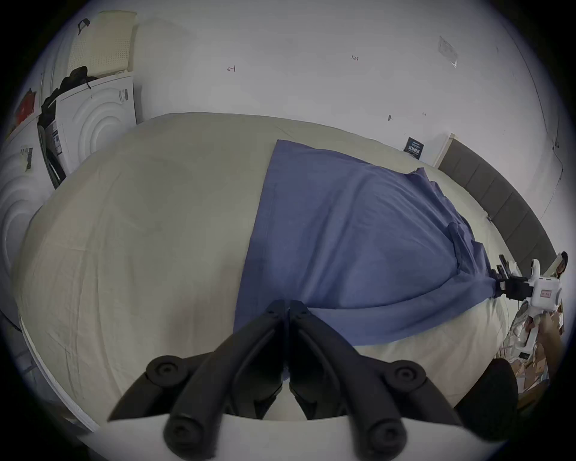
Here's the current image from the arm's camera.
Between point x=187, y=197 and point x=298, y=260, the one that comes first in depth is point x=298, y=260.
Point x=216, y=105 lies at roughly 75 centimeters from the camera.
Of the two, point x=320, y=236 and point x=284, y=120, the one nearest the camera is point x=320, y=236.
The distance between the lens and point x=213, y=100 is 72 centimeters.
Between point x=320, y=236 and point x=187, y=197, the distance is 21 centimeters.
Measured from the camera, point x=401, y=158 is 72 centimeters away.
